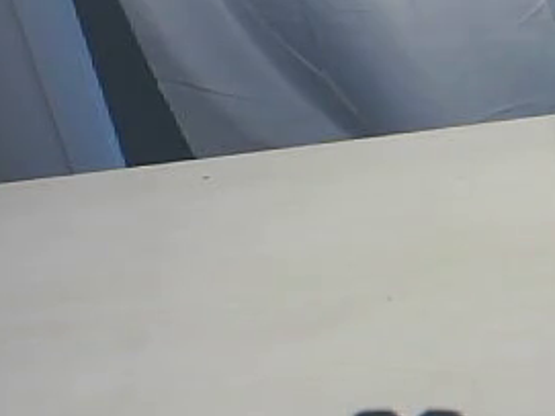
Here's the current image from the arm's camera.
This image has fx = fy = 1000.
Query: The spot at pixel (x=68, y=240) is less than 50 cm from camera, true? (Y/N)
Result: N
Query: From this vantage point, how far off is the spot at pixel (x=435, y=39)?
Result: It's roughly 84.2 cm from the lens.
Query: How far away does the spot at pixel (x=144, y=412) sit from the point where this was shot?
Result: It's about 47.0 cm away.
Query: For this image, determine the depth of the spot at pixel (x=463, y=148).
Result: Roughly 65.1 cm from the viewpoint.
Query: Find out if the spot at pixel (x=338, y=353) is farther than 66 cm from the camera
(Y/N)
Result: N
